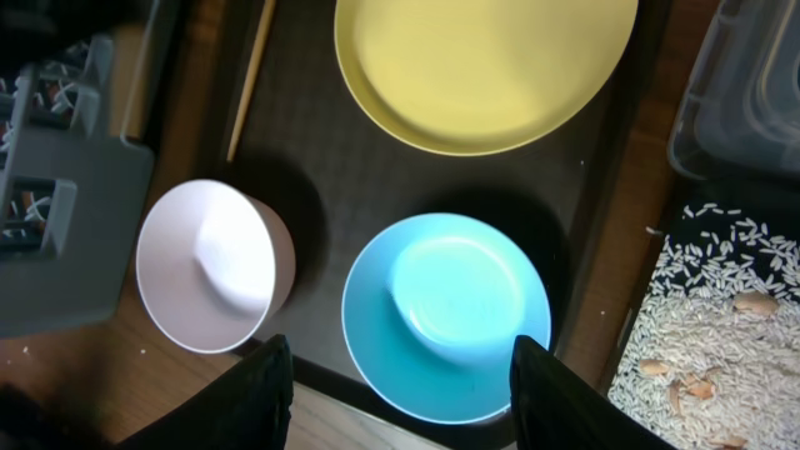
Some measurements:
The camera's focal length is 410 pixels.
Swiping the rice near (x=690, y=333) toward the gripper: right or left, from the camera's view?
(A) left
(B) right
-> A
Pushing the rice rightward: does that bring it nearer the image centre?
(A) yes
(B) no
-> B
